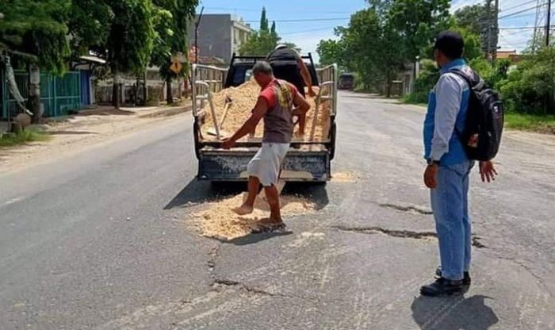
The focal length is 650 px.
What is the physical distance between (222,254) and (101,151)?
9.50 m

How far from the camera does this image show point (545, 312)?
4488mm

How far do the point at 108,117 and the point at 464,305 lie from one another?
25.3 m

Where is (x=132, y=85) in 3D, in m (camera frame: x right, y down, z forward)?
(-9.49, -5.20, 42.19)

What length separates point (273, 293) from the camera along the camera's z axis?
15.9 feet

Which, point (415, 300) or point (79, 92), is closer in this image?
point (415, 300)

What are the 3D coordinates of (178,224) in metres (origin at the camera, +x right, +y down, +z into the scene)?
(-1.08, 0.65, 7.09)

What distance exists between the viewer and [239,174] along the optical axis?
8539mm

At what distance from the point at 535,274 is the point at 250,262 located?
239 centimetres

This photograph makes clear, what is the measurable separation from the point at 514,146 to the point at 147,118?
16713 mm

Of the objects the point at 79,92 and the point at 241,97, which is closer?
the point at 241,97

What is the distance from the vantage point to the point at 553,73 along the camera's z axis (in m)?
25.5

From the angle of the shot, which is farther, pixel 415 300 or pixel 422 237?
pixel 422 237

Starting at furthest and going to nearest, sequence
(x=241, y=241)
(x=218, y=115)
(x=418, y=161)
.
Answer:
(x=418, y=161)
(x=218, y=115)
(x=241, y=241)

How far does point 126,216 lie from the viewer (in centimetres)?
748

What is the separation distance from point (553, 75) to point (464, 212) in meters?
23.2

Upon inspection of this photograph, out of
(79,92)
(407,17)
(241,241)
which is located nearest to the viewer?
(241,241)

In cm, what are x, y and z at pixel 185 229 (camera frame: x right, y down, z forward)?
(-98, 68, 683)

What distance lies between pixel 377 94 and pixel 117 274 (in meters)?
67.5

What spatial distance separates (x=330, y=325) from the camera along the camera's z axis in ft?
13.9

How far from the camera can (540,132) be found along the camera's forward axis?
71.9 feet

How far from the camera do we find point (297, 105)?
23.9ft

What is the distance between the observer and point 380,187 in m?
9.45
